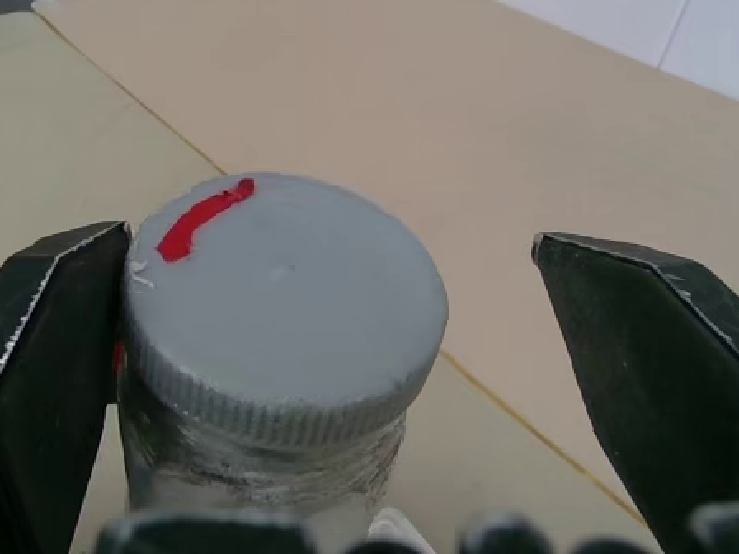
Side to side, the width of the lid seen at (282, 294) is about 4.2 cm.
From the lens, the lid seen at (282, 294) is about 8.0 cm away.
